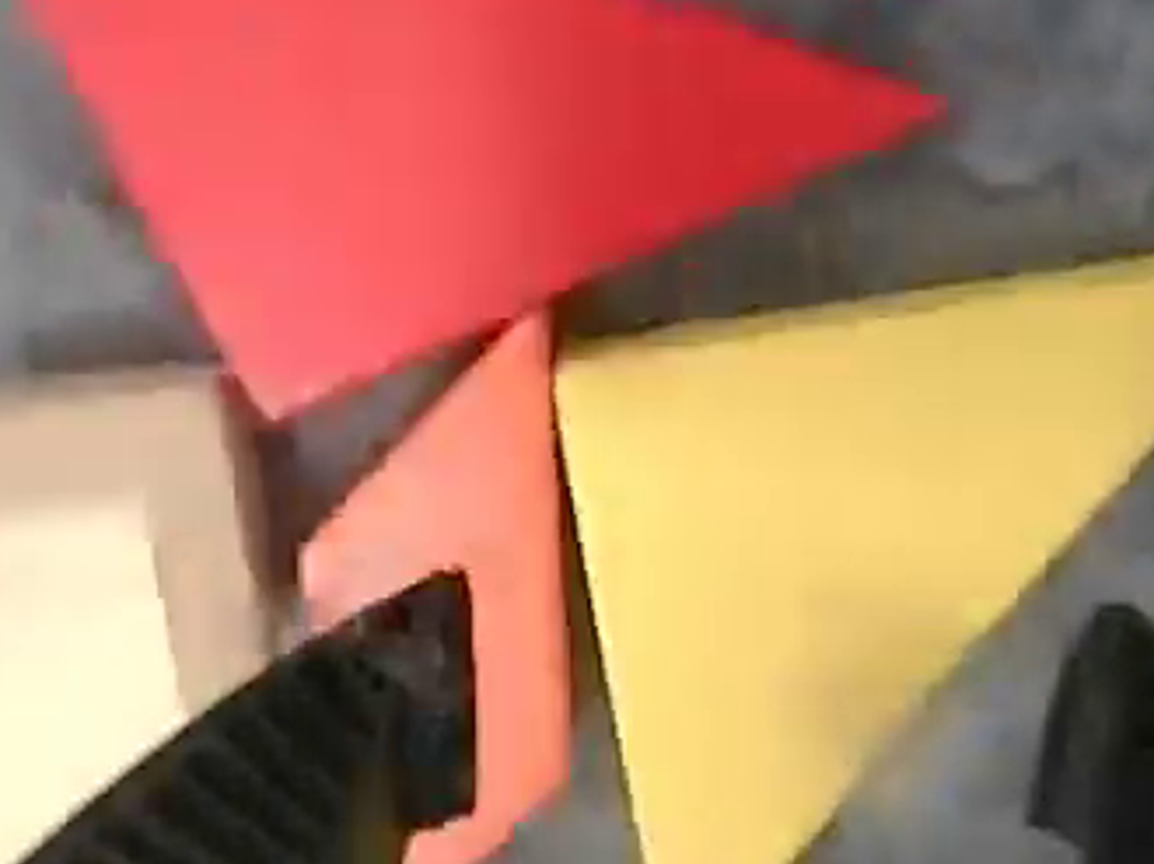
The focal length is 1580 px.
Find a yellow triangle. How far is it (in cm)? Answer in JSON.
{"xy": [851, 484], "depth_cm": 14.8}
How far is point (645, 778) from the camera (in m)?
0.158
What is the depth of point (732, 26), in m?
0.139
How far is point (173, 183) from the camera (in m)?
0.145
